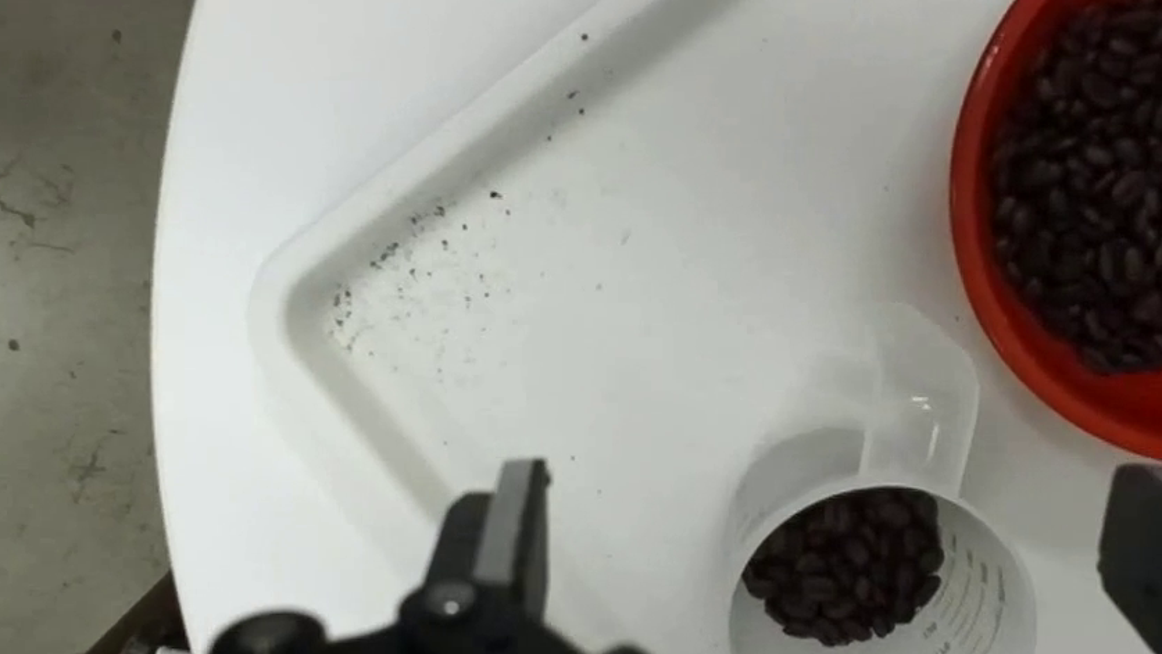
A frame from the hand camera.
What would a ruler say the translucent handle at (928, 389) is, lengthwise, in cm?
5.6 cm
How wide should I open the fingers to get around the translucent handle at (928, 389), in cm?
3.6 cm
